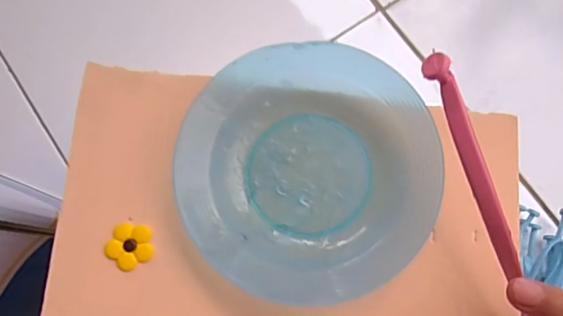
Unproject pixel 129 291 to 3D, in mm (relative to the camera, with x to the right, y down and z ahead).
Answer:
(-78, 69, 235)

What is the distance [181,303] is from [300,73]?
0.442 feet

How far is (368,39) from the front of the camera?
0.534 meters

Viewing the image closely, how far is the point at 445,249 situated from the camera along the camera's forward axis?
0.230 metres

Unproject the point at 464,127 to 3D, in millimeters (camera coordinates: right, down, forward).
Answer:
(84, -14, 202)

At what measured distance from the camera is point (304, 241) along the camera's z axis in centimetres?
23.1

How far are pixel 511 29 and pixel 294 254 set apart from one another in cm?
44.7

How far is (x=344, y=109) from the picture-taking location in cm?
24.4

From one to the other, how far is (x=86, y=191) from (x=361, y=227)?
14.5 cm

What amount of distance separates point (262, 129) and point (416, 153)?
0.273 ft

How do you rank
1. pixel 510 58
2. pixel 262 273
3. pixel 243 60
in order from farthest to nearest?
pixel 510 58, pixel 243 60, pixel 262 273

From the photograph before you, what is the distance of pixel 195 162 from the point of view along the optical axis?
23.1cm

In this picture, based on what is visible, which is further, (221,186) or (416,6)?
(416,6)

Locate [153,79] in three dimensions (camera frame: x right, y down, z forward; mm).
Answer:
(-73, -45, 264)

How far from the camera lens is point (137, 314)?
0.232 m

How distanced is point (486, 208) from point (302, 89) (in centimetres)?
11.2

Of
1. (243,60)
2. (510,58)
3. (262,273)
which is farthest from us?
(510,58)

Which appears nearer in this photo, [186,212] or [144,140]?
[186,212]

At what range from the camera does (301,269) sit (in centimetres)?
21.9

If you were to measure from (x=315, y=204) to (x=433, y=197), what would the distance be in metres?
0.061

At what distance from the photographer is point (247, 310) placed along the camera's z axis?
0.743ft

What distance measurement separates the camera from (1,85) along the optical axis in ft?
1.754

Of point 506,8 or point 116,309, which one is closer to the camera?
point 116,309
